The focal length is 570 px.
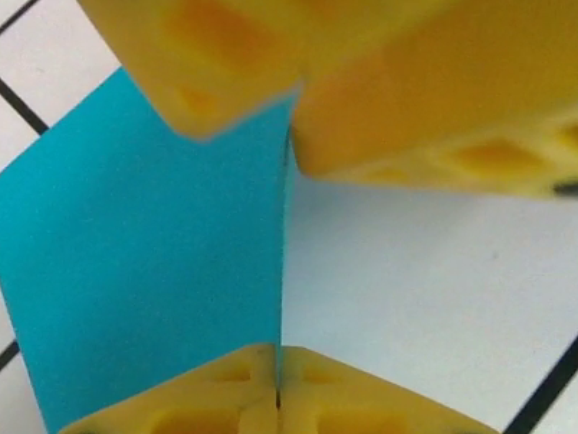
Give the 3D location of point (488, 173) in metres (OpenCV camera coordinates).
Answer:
(0.025, -0.006, 0.071)

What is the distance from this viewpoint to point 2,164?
17.3 cm

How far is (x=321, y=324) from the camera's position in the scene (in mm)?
136

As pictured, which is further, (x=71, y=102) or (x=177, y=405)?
(x=71, y=102)

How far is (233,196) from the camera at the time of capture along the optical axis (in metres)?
0.151

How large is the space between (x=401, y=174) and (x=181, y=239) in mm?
86

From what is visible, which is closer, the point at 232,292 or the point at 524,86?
the point at 524,86

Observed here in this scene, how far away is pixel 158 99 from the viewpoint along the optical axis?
0.063m

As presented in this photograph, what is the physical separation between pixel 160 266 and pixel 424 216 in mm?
68

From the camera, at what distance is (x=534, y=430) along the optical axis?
0.393ft

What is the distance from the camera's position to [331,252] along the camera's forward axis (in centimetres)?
14.1

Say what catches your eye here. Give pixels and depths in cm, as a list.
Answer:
- paper [151,253]: 14.9 cm

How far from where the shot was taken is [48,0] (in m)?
0.196

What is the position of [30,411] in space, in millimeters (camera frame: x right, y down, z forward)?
(-64, 48, 142)

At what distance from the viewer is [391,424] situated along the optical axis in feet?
0.242

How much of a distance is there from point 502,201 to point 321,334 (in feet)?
0.174

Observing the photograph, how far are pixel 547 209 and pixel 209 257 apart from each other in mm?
82

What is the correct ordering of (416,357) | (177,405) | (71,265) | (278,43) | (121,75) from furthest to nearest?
(121,75)
(71,265)
(416,357)
(177,405)
(278,43)
